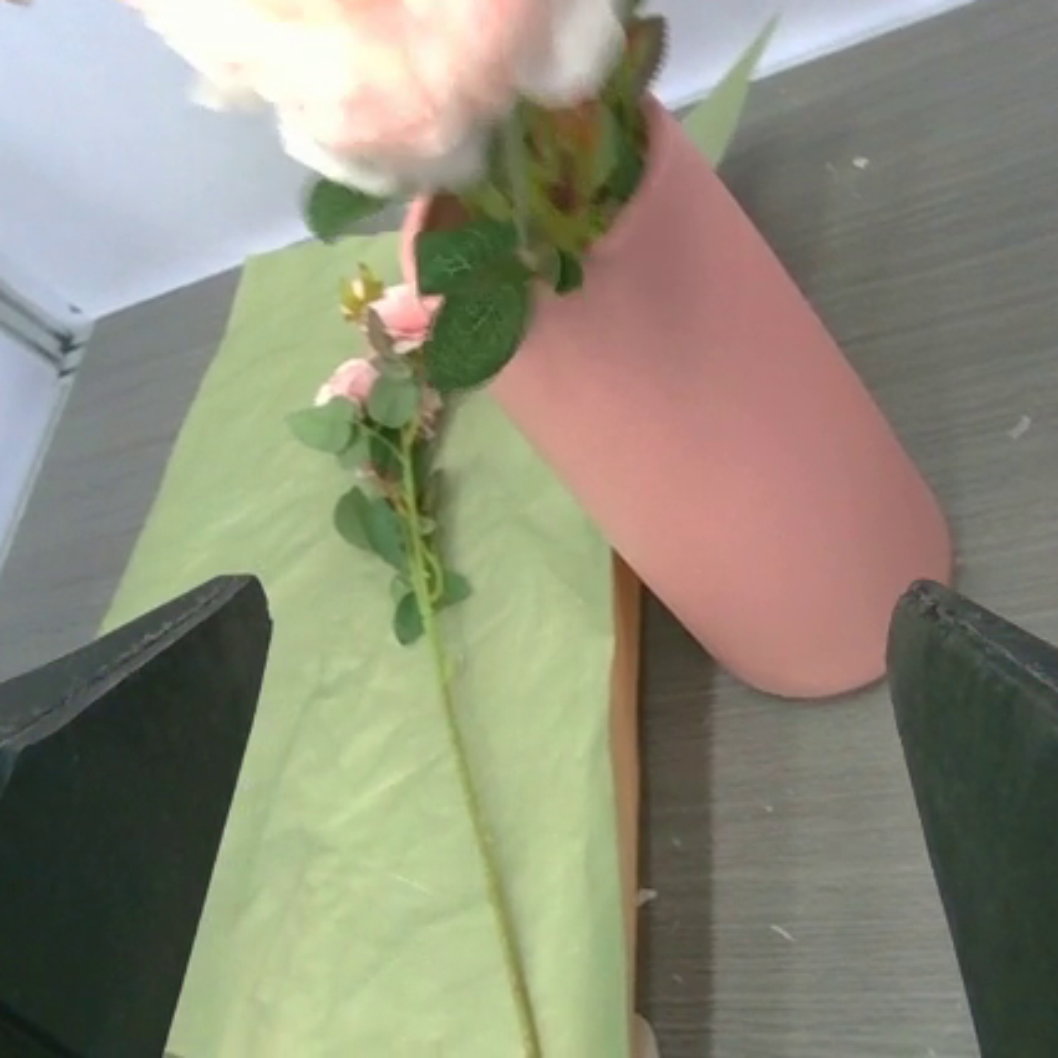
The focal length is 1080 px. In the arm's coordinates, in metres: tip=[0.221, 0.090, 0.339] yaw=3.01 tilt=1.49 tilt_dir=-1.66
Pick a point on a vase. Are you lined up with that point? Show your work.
Vase: at (678, 387)
Going straight down, the gripper lands at: (1011, 977)
Error right in the picture: about -0.026 m
Error up in the picture: about 0.127 m
Picture right, in the arm's axes = (cos(yaw), sin(yaw)) = (cos(3.01), sin(3.01)) = (-0.991, 0.131)
Picture up, in the arm's axes = (-sin(yaw), cos(yaw)) = (-0.131, -0.991)
Move = error right * picture right + error up * picture up = -0.026 * (-0.991, 0.131) + 0.127 * (-0.131, -0.991) = (0.009, -0.129) m
Target = tip + move = (0.221, 0.090) + (0.009, -0.129) = (0.230, -0.039) m
Length of the move = sqrt(0.009^2 + (-0.129)^2) = 0.129 m
Lined up (within 0.02 m)? 0.129 >= 0.02, so no
